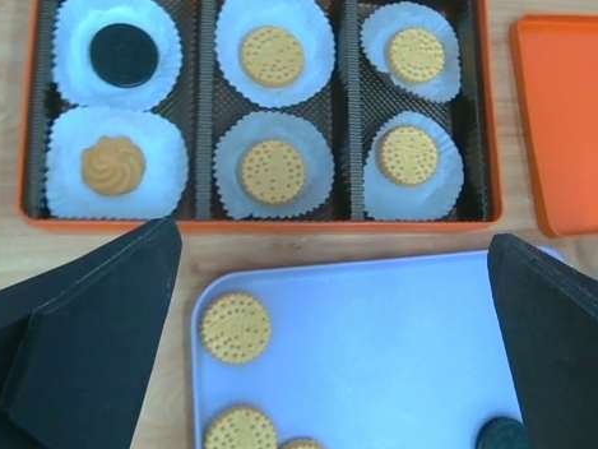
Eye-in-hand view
Q1. Is the gripper going to be short of the brown swirl even after moving 20 cm in the direction it points?
a: Yes
b: No
A1. b: No

Q2. In the photo, does the black cookie at (123, 45) appear to the left of the hand?
a: Yes
b: No
A2. a: Yes

Q3. side-to-side offset of the brown swirl from fingertips
a: 15.0 cm to the left
b: 15.0 cm to the right
A3. a: 15.0 cm to the left

Q4. How much does the wrist need to advance for the fingertips to be even with the black cookie at (123, 45)?
a: 23.1 cm
b: 107.2 cm
c: 49.7 cm
A4. a: 23.1 cm

